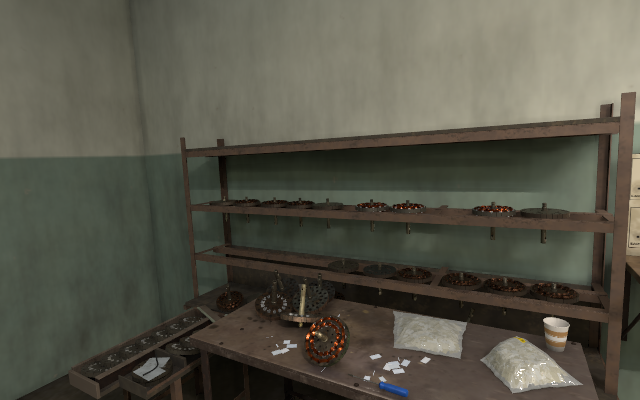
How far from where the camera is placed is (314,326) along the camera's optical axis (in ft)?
3.50

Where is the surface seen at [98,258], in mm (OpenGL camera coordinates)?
(-1481, -391, -2329)

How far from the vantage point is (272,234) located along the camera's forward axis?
2.09m

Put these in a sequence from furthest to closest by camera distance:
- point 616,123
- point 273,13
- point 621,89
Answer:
point 273,13 > point 621,89 > point 616,123

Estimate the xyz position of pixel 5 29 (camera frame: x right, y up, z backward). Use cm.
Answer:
(-170.2, 92.2, -188.5)

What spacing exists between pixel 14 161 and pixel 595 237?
2824 mm

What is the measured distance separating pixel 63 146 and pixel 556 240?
266.8cm

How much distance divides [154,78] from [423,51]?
1861 millimetres

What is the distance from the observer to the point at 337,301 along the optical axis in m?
1.44

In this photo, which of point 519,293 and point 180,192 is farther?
point 180,192

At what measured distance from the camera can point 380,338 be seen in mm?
1136

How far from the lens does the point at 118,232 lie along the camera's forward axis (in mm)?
2442

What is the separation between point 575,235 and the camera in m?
1.35

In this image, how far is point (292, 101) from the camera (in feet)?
6.26

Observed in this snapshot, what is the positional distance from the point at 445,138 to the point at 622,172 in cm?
51.4

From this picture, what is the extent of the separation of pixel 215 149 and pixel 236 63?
23.59 inches

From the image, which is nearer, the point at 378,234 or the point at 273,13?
the point at 378,234

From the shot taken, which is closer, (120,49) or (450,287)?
(450,287)

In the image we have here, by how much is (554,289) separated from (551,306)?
0.315ft

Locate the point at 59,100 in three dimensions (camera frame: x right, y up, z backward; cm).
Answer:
(-158.0, 60.3, -211.2)

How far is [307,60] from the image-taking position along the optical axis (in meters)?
1.83

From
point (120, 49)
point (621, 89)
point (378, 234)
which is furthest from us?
point (120, 49)

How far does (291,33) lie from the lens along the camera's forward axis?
1.86 meters
